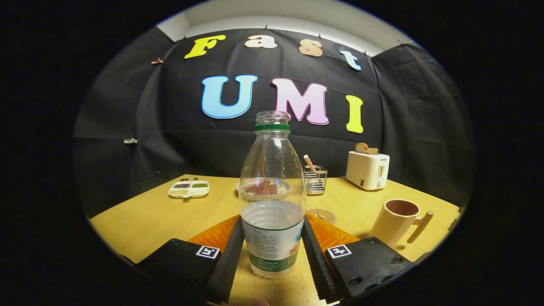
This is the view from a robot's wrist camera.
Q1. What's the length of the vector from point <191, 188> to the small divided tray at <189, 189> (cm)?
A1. Around 1.0 centimetres.

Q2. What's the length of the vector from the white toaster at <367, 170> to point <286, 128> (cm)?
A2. Around 51.3 centimetres.

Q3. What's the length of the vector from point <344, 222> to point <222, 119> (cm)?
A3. Around 67.4 centimetres.

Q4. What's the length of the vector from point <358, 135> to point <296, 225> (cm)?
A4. Around 91.5 centimetres.

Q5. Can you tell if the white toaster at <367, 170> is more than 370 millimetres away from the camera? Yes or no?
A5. yes

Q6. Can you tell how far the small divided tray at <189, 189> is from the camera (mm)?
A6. The depth is 388 millimetres.

